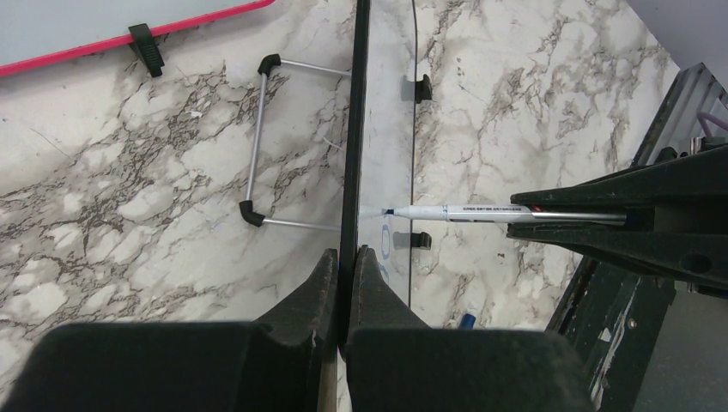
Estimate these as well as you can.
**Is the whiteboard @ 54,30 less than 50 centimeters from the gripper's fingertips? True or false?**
true

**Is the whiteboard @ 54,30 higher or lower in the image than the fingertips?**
higher

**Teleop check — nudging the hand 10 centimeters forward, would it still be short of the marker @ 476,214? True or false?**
false

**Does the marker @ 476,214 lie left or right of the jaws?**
right

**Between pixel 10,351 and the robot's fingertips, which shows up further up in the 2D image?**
the robot's fingertips

